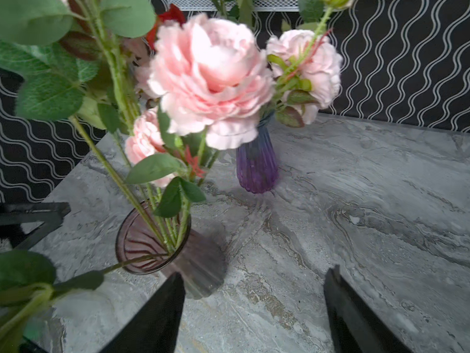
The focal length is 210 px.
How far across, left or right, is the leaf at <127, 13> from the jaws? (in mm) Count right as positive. -96
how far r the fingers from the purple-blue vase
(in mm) 379
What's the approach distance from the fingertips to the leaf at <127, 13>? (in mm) 119
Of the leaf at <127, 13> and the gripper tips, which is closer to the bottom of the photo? the gripper tips
